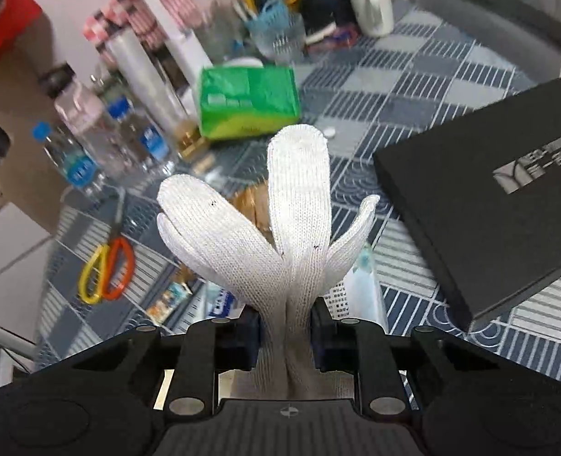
Q1. How far is the point at (417, 52) from me, looking through this camera?
1. 1.76 meters 2. 0.25 meters 3. 0.48 meters 4. 0.92 meters
A1. 3

Q2. Has the point at (39, 270) got more than 1 meter of space between it and the camera?
1. No 2. Yes
A2. 1

Q3. How much more remote from the camera is the point at (15, 187) than the point at (488, 343)?
1. 0.34 meters 2. 0.19 meters
A3. 1

Q4. camera to the point at (37, 51) distance pls
1. 0.31 meters 2. 0.66 meters 3. 1.41 meters 4. 0.14 meters
A4. 2

Q5. Camera distance of the point at (78, 69)?
1. 0.37 meters 2. 0.75 meters
A5. 2

Q6. Is the point at (443, 292) in excess of 0.5 meters from the lens?
1. Yes 2. No
A6. 2

Q7. what's the real distance the point at (78, 69) to the point at (37, 51)
1. 0.08 meters 2. 0.14 meters
A7. 2

Q8. Between the point at (443, 292) and the point at (39, 270), what's the distance?
1. 1.68 meters 2. 0.91 meters
A8. 2

